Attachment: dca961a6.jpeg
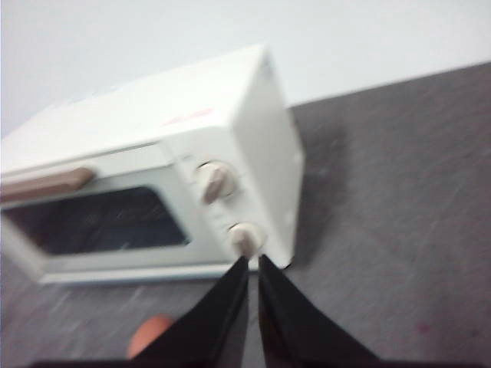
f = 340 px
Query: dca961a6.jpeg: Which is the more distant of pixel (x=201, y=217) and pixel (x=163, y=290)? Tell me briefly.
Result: Farther: pixel (x=163, y=290)
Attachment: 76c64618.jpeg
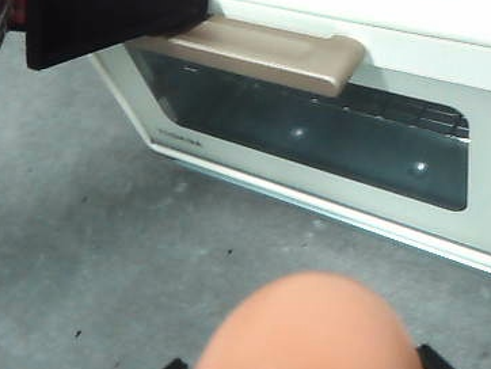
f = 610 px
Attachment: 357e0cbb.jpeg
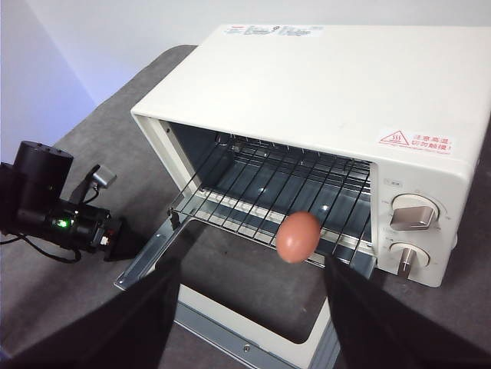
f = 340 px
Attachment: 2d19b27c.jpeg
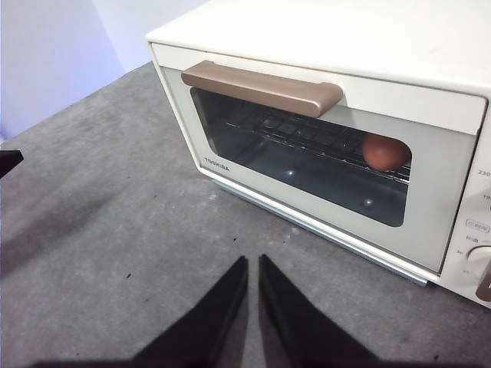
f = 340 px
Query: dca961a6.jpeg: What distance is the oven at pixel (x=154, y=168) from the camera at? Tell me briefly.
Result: The camera is 0.307 meters from the oven at pixel (x=154, y=168).
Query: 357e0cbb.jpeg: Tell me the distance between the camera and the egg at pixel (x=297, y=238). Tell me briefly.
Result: The camera is 0.364 meters from the egg at pixel (x=297, y=238).
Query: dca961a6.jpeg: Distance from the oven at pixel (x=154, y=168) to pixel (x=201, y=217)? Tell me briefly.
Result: Somewhere around 0.067 meters.
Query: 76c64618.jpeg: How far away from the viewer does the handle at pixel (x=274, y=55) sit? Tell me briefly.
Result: The handle at pixel (x=274, y=55) sits about 0.274 meters away.
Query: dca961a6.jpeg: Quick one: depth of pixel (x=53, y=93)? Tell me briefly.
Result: Maybe 0.826 meters.
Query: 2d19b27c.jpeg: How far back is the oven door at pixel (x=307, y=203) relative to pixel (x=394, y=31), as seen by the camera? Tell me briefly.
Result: The gap is 0.107 meters.
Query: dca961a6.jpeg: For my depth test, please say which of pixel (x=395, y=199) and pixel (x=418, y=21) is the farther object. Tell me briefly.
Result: Farther: pixel (x=418, y=21)
